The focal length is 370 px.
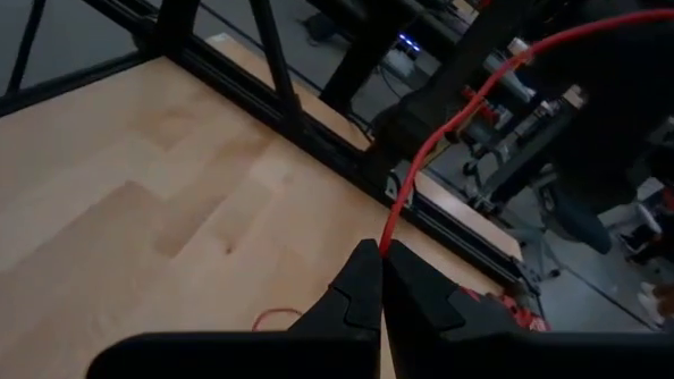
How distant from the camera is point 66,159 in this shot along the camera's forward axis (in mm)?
351

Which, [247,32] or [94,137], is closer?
[94,137]

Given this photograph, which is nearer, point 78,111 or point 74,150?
point 74,150

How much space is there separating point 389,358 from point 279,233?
18.6cm

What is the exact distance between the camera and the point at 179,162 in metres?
0.424

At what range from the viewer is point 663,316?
3269mm

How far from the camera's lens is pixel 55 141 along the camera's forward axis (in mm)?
358

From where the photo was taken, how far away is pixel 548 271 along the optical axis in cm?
270.3

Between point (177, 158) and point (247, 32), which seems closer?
point (177, 158)

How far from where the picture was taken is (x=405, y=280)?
0.075 meters

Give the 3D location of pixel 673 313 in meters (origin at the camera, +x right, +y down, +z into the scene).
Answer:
(3.112, 1.149, 3.279)

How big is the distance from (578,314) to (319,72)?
2567mm

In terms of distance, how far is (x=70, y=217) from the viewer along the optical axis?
318 mm

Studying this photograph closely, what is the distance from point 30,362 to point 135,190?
17.0cm

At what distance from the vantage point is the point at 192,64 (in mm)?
546

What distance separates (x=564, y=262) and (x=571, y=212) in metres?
0.905

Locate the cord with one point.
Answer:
(387, 233)

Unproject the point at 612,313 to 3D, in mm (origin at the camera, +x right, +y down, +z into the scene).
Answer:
(2237, 1009, 2892)
